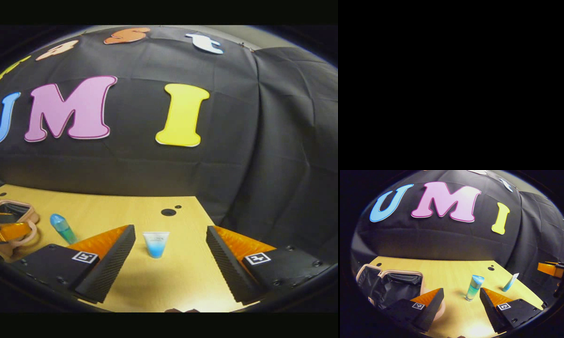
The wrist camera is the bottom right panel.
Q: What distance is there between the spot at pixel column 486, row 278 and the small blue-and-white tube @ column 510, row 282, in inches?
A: around 6.7 in
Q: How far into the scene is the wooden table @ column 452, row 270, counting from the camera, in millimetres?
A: around 455 mm
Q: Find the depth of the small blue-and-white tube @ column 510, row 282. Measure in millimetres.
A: around 232 mm
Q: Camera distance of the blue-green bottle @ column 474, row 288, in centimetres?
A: around 20.5 cm
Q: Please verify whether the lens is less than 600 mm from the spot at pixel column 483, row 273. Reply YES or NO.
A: YES
